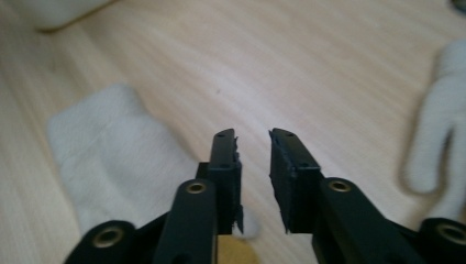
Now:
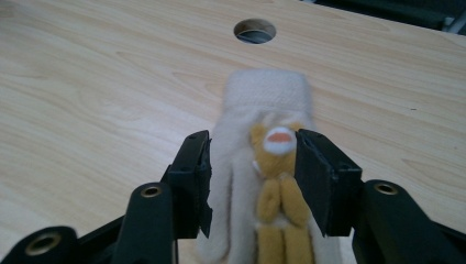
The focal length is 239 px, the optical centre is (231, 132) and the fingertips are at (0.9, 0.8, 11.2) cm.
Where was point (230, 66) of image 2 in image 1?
[441, 36]
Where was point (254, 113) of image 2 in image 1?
out of view
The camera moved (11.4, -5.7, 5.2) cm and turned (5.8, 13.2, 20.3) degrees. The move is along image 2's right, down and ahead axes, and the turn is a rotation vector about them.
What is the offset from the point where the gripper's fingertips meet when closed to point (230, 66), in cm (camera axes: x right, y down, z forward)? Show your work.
Same point in image 1: (441, 36)
Lens distortion: small
Without the rotation = (441, 36) rotated by (-5.8, -13.2, -20.3) degrees = (321, 27)
Shift in x = 321 - 230 = 91 px
Pixels from centre = 321 - 231 = 90 px
Depth = (focal length · move right - pixels from centre · move ahead) / shift = (239 · 11.4 - 90 · 5.2) / 91 = (2724.6 - 468) / 91 = 2256.6 / 91 = 24.8 cm
Right of the camera = (x - centre x) · depth / focal length = (230 - 231) · 24.8 / 239 = -0.1 cm
Down from the camera = (y - centre y) · depth / focal length = (66 - 132) · 24.8 / 239 = -6.8 cm
Offset = (right, down, depth) - fingertips = (-0.1, -6.8, 24.8) - (0.9, 0.8, 11.2) = (-1.0, -7.6, 13.6) cm
Between the fingers? no
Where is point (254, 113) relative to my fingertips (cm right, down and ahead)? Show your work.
Same point in image 1: out of view, so can't triangulate
Depth by eye ≈ 19.1 cm
Right of the camera = (x - centre x) · depth / focal length = (254 - 231) · 19.1 / 239 = 1.8 cm
Down from the camera = (y - centre y) · depth / focal length = (113 - 132) · 19.1 / 239 = -1.5 cm
Offset = (right, down, depth) - fingertips = (1.8, -1.5, 19.1) - (0.9, 0.8, 11.2) = (0.9, -2.3, 7.9) cm
Between the fingers? no
